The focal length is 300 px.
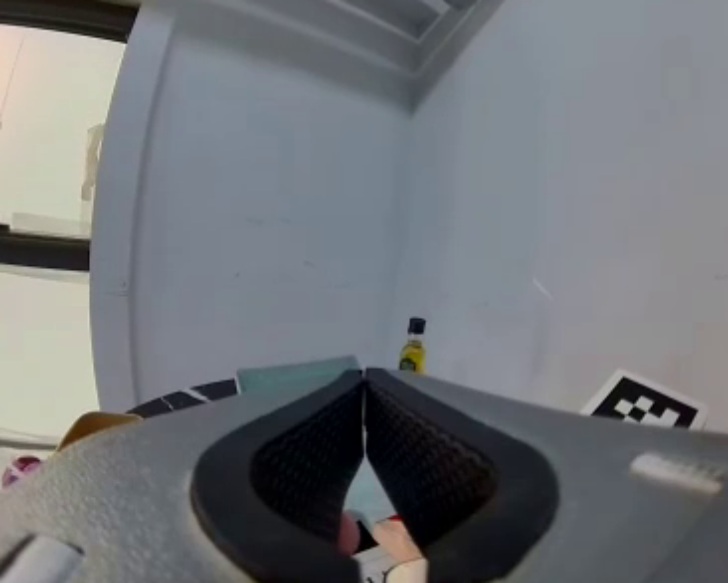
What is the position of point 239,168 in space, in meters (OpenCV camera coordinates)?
(-0.378, -0.356, 0.809)

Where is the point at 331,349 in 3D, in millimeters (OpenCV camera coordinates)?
(-123, 219, 1149)

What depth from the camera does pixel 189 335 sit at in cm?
86.1

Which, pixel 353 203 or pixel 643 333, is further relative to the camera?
pixel 353 203

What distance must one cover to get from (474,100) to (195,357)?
124.0cm

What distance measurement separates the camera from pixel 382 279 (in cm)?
120.5

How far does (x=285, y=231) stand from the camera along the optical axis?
94.1cm

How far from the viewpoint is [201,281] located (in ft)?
2.761

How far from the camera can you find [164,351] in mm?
827

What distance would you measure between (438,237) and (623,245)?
58.8cm

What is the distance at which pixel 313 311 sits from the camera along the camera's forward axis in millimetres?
1069

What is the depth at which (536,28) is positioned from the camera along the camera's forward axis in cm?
61.7

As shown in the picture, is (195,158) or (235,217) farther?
(235,217)

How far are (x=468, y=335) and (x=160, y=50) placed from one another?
1.257 metres

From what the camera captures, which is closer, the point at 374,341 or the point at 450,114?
the point at 450,114

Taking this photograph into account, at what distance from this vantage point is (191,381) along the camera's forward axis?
2.930 ft

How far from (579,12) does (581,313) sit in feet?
2.793

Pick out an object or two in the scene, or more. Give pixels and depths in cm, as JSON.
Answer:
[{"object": "bottle", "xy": [416, 347], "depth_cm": 64.5}]
